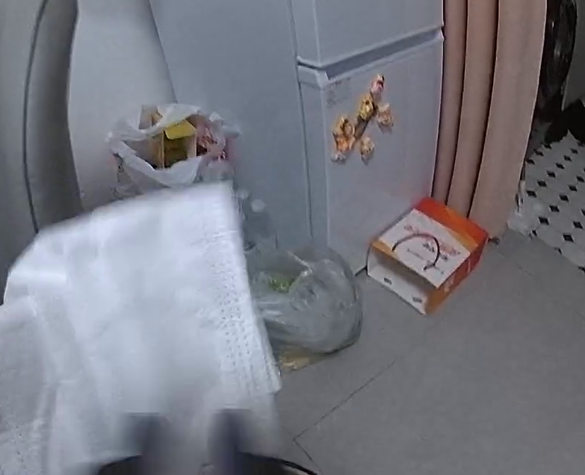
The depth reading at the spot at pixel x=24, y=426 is 10.3cm.
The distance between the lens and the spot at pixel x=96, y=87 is 104.7cm.
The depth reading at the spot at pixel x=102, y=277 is 11.6cm.
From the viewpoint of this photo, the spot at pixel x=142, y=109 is 114.4cm away.
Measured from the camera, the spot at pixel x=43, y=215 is 29.5cm away.
